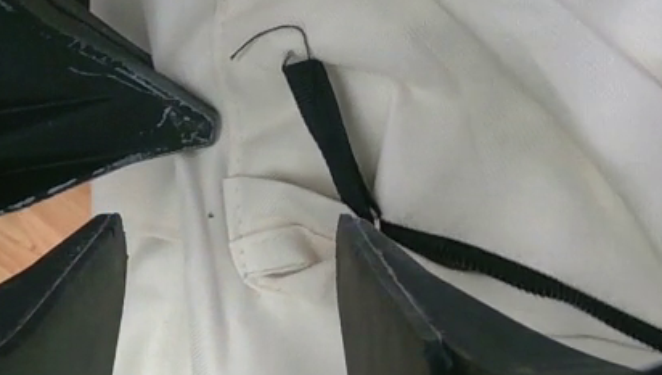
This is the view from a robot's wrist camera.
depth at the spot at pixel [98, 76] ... 184 mm
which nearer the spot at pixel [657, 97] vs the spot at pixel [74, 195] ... the spot at pixel [657, 97]
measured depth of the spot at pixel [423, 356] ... 82 mm
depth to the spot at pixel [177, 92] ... 204 mm
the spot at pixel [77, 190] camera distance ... 293 mm
